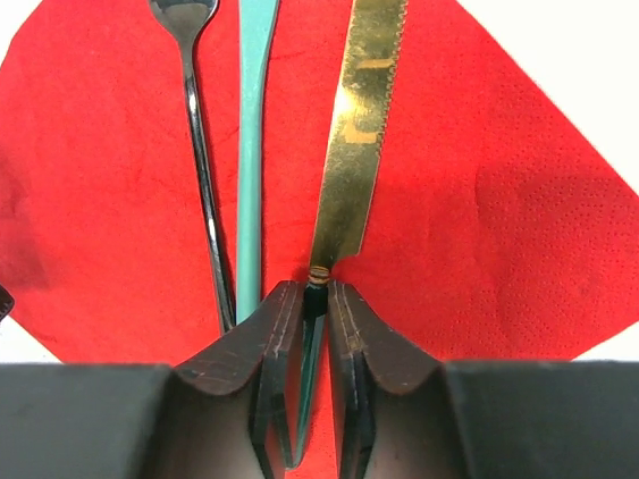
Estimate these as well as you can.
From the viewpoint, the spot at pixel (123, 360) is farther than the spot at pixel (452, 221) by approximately four centimetres.
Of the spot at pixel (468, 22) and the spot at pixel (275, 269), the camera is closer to the spot at pixel (468, 22).
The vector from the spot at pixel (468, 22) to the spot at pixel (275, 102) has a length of six centimetres.
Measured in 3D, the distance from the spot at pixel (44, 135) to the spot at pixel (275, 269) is nine centimetres.
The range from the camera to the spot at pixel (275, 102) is fourteen centimetres.
